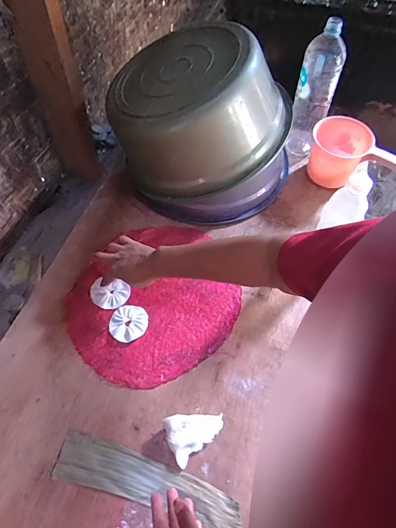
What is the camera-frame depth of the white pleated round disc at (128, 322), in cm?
67.2
